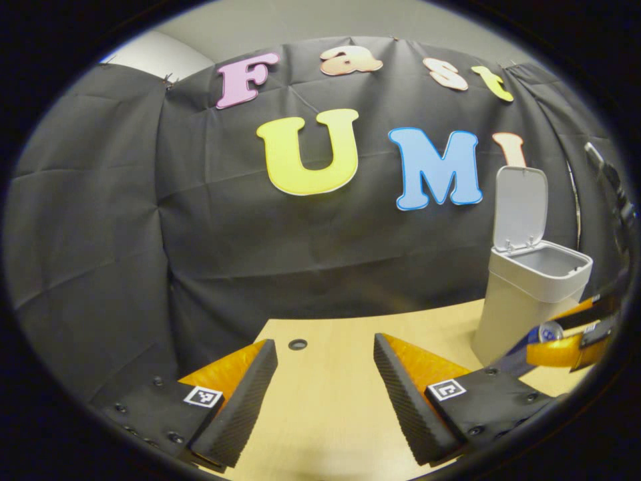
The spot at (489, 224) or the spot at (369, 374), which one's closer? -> the spot at (369, 374)
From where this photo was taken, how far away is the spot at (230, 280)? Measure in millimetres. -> 901 mm
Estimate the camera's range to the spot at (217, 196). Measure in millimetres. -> 826 mm
